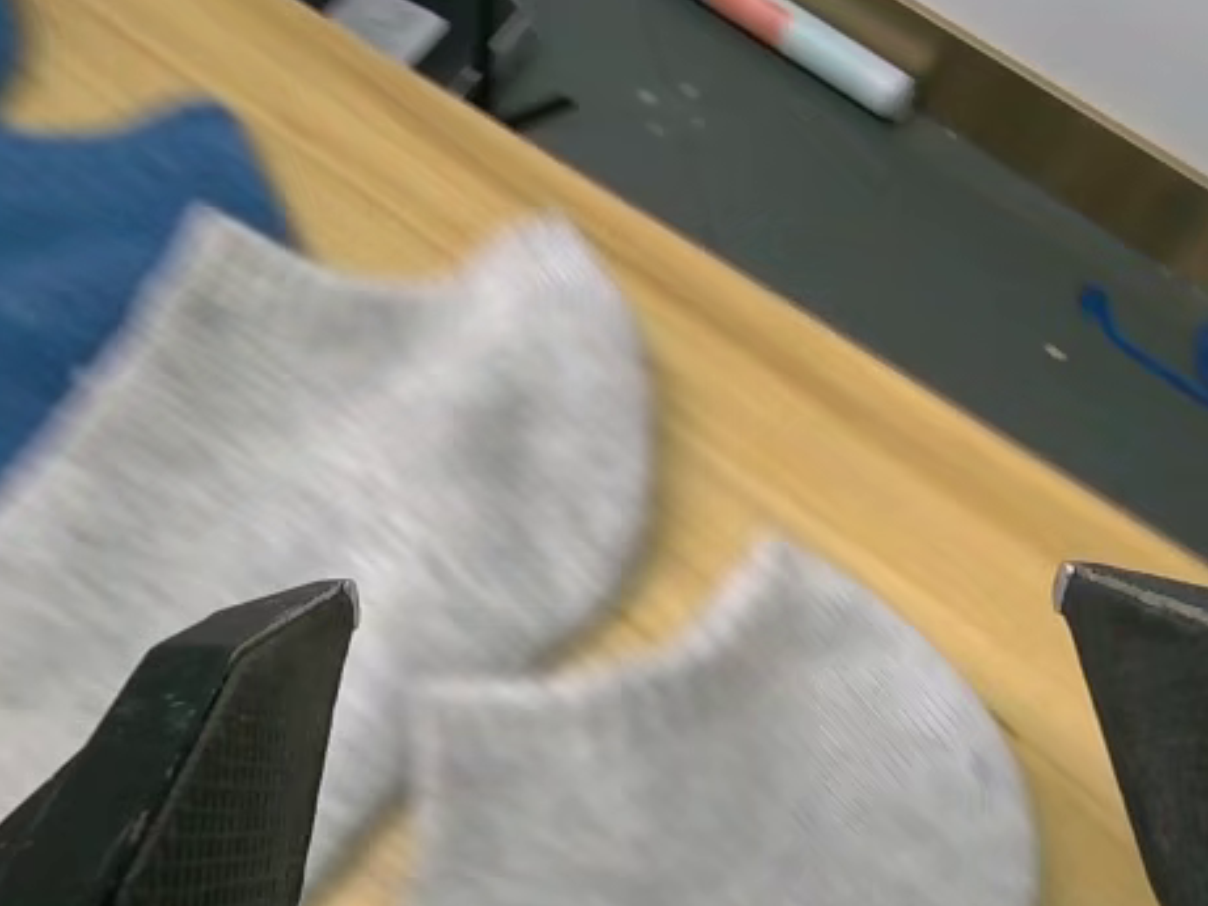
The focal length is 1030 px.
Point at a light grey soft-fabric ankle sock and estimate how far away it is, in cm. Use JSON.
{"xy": [721, 891], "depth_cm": 16.6}
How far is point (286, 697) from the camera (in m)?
0.083
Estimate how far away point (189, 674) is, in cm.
7.4
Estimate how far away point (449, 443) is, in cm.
19.2
